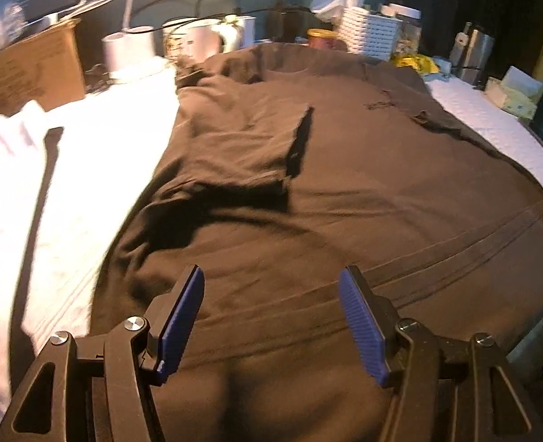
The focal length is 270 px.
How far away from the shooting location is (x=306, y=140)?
0.26 m

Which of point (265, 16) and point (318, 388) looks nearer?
point (318, 388)

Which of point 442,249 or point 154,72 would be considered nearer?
point 442,249

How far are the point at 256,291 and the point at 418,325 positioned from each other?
0.10 metres

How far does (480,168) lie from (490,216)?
86 millimetres

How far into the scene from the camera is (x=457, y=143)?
0.944 ft

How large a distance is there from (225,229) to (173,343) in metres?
0.11

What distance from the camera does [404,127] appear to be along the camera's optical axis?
0.966ft

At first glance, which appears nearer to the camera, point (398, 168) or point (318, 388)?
point (318, 388)

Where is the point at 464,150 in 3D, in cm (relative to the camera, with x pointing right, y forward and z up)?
(24.7, 27.8, 8.5)

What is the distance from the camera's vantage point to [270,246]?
0.17m

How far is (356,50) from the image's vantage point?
41.5 cm

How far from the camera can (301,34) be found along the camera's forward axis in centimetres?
42.9

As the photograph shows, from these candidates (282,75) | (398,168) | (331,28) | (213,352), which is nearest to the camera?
(213,352)

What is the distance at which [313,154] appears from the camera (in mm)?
243

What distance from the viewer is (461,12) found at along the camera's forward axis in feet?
1.53

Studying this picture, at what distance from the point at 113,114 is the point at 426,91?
0.49 meters

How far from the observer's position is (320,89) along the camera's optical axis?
34.3 cm

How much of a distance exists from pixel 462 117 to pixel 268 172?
0.38m

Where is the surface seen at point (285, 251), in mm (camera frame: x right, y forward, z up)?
(9, 173, -19)

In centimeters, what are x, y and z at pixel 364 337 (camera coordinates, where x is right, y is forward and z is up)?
(3.1, 8.2, -3.9)

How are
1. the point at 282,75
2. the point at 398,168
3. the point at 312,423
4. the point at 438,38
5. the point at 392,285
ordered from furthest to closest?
the point at 438,38 > the point at 282,75 > the point at 398,168 > the point at 392,285 > the point at 312,423

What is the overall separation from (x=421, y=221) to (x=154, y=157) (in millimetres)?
235
